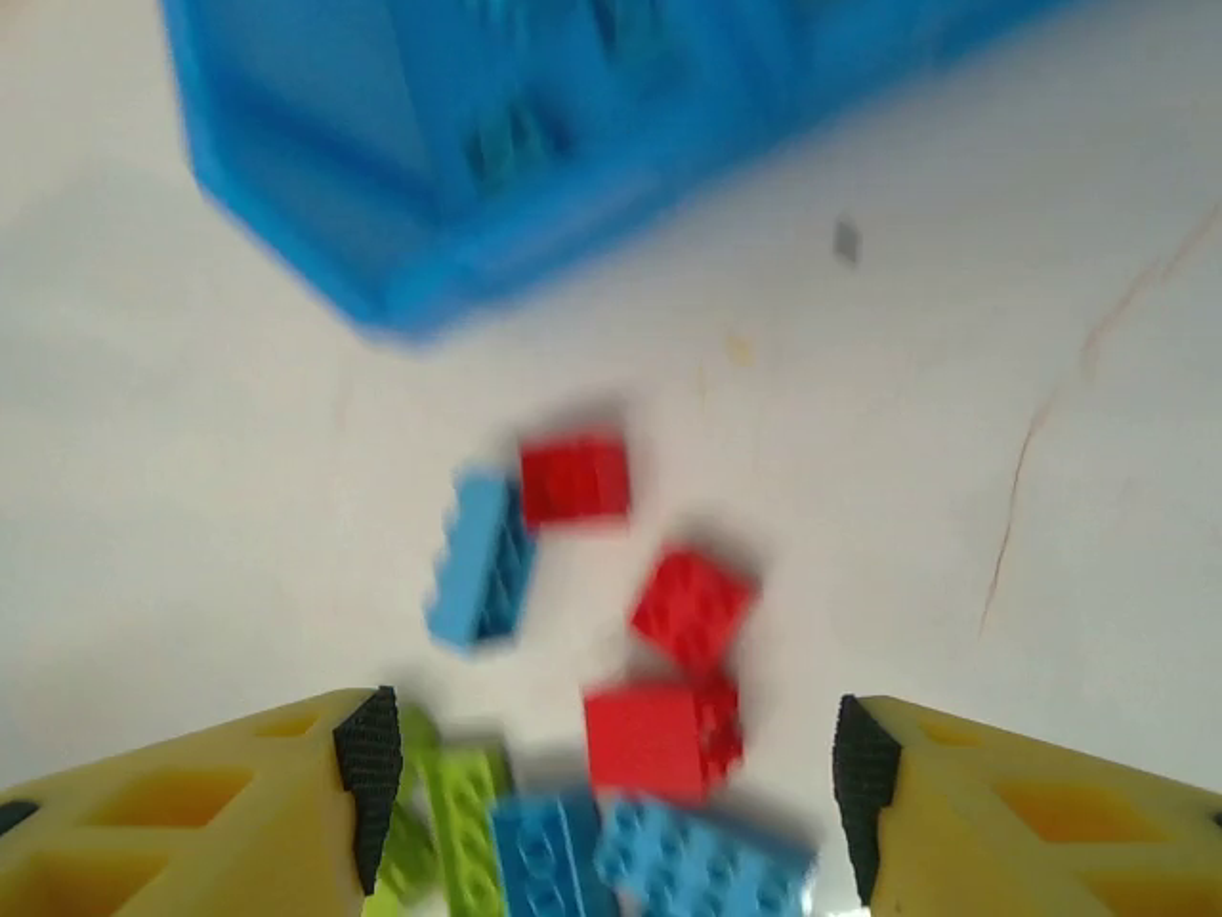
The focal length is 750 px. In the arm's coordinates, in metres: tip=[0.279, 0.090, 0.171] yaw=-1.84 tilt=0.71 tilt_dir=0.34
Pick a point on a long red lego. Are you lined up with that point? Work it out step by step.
Long red lego: at (663, 740)
Spot straight below the gripper: (839, 610)
Error right in the picture ≈ -0.048 m
Error up in the picture ≈ -0.038 m
Picture right, in the arm's axes = (cos(yaw), sin(yaw)) = (cos(-1.84), sin(-1.84)) = (-0.266, -0.964)
Picture up, in the arm's axes = (-sin(yaw), cos(yaw)) = (0.964, -0.266)
Move = error right × picture right + error up × picture up = -0.048 × (-0.266, -0.964) + (-0.038) × (0.964, -0.266) = (-0.024, 0.056) m
Target = tip + move = (0.279, 0.090) + (-0.024, 0.056) = (0.255, 0.146) m
Distance to move = √((-0.024)² + 0.056²) = 0.061 m
Lined up (within 0.02 m)? 0.061 ≥ 0.02, so no
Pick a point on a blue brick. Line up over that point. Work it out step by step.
Blue brick: at (545, 835)
Spot straight below the gripper: (839, 610)
Error right in the picture ≈ -0.095 m
Error up in the picture ≈ -0.078 m
Picture right, in the arm's axes = (cos(yaw), sin(yaw)) = (cos(-1.84), sin(-1.84)) = (-0.266, -0.964)
Picture up, in the arm's axes = (-sin(yaw), cos(yaw)) = (0.964, -0.266)
Move = error right × picture right + error up × picture up = -0.095 × (-0.266, -0.964) + (-0.078) × (0.964, -0.266) = (-0.050, 0.112) m
Target = tip + move = (0.279, 0.090) + (-0.050, 0.112) = (0.229, 0.202) m
Distance to move = √((-0.050)² + 0.112²) = 0.123 m
Lined up already (within 0.02 m)? 0.123 ≥ 0.02, so no
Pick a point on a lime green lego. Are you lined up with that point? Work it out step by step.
Lime green lego: at (464, 778)
Spot straight below the gripper: (839, 610)
Error right in the picture ≈ -0.136 m
Error up in the picture ≈ -0.068 m
Picture right, in the arm's axes = (cos(yaw), sin(yaw)) = (cos(-1.84), sin(-1.84)) = (-0.266, -0.964)
Picture up, in the arm's axes = (-sin(yaw), cos(yaw)) = (0.964, -0.266)
Move = error right × picture right + error up × picture up = -0.136 × (-0.266, -0.964) + (-0.068) × (0.964, -0.266) = (-0.029, 0.149) m
Target = tip + move = (0.279, 0.090) + (-0.029, 0.149) = (0.250, 0.239) m
Distance to move = √((-0.029)² + 0.149²) = 0.152 m
Lined up (within 0.02 m)? 0.152 ≥ 0.02, so no
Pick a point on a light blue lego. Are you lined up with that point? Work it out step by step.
Light blue lego: at (485, 568)
Spot straight below the gripper: (839, 610)
Error right in the picture ≈ -0.112 m
Error up in the picture ≈ 0.012 m
Picture right, in the arm's axes = (cos(yaw), sin(yaw)) = (cos(-1.84), sin(-1.84)) = (-0.266, -0.964)
Picture up, in the arm's axes = (-sin(yaw), cos(yaw)) = (0.964, -0.266)
Move = error right × picture right + error up × picture up = -0.112 × (-0.266, -0.964) + 0.012 × (0.964, -0.266) = (0.041, 0.105) m
Target = tip + move = (0.279, 0.090) + (0.041, 0.105) = (0.320, 0.195) m
Distance to move = √(0.041² + 0.105²) = 0.113 m
Lined up (within 0.02 m)? 0.113 ≥ 0.02, so no
